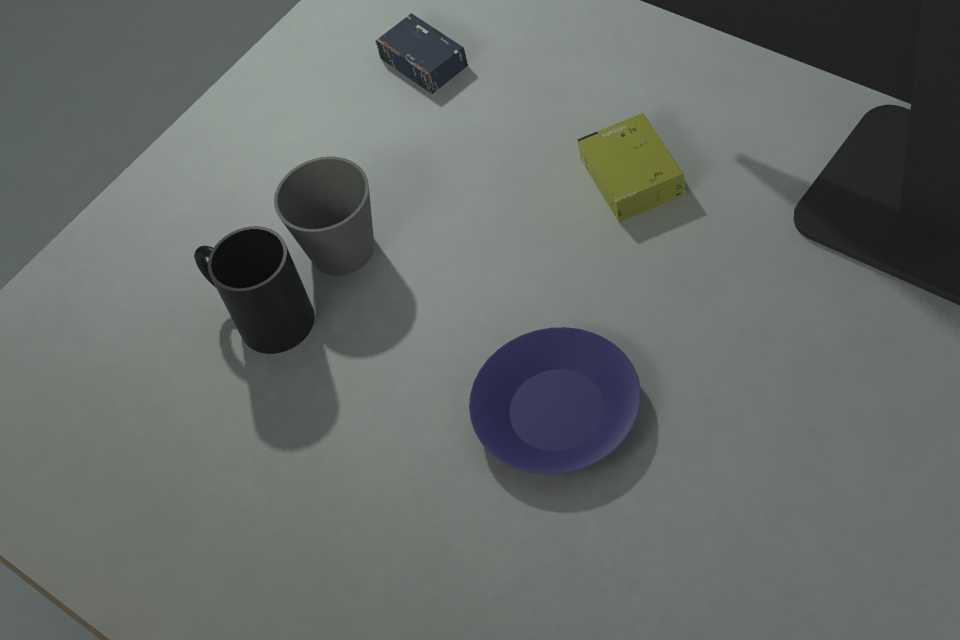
> depth from camera for the spot at (x=455, y=7)
a) 1.55 metres b) 1.01 metres c) 2.38 metres
a
> Could you estimate how far the mug at (x=267, y=304) is from the camera?
a) 0.79 metres b) 1.27 metres c) 2.04 metres
b
> Estimate depth: the spot at (x=263, y=52).
a) 1.55 metres b) 0.81 metres
a
> Tell me the distance from the viewpoint to the cup at (x=326, y=205).
a) 2.53 metres b) 1.38 metres
b
> How much farther from the camera is the box at (x=421, y=53) than the plate at (x=555, y=400)?
a) 0.36 metres b) 0.23 metres
b
> Let me know the depth of the spot at (x=557, y=376).
a) 2.54 metres b) 1.26 metres
b
> Tell me the distance from the viewpoint to the spot at (x=800, y=75).
a) 0.33 metres b) 0.68 metres c) 0.16 metres d) 1.42 metres
d
